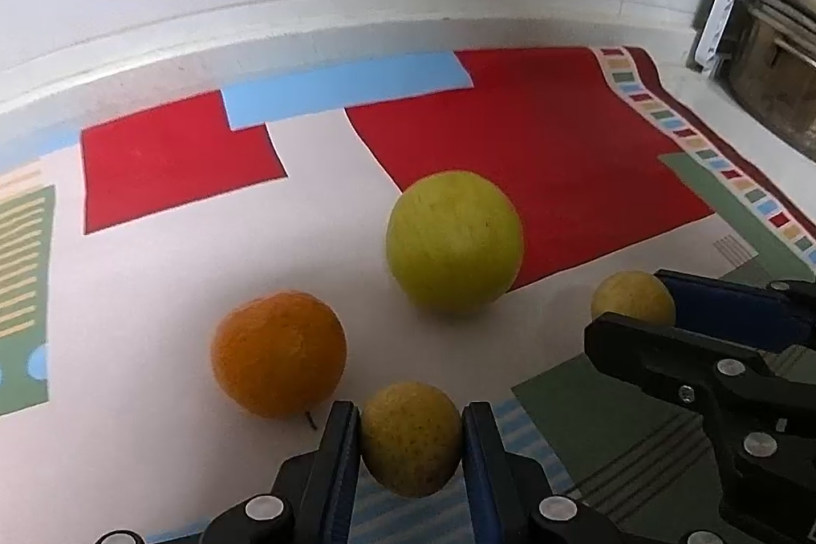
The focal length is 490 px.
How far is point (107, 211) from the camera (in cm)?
20.3
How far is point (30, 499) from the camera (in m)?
0.115
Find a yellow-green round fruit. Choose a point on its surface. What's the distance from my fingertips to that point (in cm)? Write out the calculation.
Where the fingertips would meet: pixel (409, 419), depth ≈ 13.1 cm
Yellow-green round fruit: pixel (453, 243), depth ≈ 15.7 cm
Ahead = object depth - fingertip depth = 15.7 - 13.1 = 2.6 cm
Right of the fingertips ≈ 1.4 cm
Down from the fingertips ≈ -5.0 cm
Total distance = √(ahead² + right² + down²) = √(2.6² + 1.4² + (-5.0)²) = 5.8 cm
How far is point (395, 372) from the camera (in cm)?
16.6
